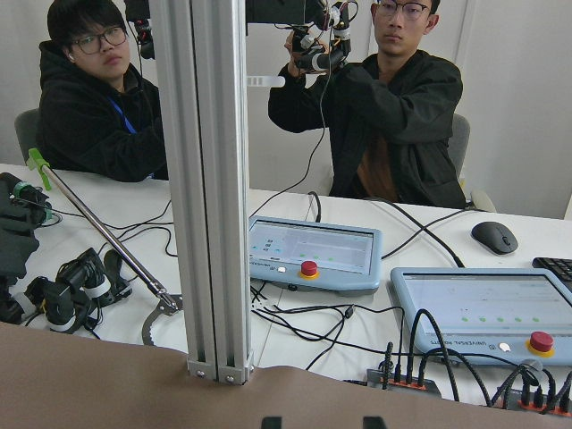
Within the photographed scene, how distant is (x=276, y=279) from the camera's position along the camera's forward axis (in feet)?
2.428

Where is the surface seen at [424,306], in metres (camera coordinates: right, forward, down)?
(0.228, 0.689, 0.155)

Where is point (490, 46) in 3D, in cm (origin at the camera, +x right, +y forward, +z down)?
(98.3, 199.7, -80.6)

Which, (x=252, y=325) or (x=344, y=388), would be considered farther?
(x=252, y=325)

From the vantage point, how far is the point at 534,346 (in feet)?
1.935

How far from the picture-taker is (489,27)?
77.14 inches

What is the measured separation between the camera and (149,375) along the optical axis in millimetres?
451

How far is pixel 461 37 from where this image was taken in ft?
6.579

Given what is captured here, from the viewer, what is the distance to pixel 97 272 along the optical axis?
63.3cm

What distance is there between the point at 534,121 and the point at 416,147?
124.3cm

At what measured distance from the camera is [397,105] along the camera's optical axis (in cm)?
116.6

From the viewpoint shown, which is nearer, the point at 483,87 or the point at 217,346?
the point at 217,346

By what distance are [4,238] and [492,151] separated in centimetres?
223.6

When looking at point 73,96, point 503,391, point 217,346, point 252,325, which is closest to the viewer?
point 217,346

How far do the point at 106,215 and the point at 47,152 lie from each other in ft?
1.279

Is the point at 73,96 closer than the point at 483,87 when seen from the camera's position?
Yes

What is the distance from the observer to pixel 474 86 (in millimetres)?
2097

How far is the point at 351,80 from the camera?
3.934 ft

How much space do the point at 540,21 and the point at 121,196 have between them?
1.986 meters

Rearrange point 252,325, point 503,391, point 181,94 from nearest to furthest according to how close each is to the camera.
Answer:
point 181,94
point 503,391
point 252,325

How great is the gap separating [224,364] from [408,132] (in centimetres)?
94.9

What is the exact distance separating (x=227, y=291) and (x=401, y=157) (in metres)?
0.987

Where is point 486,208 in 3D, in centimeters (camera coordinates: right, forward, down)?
(64.7, 134.0, -1.5)
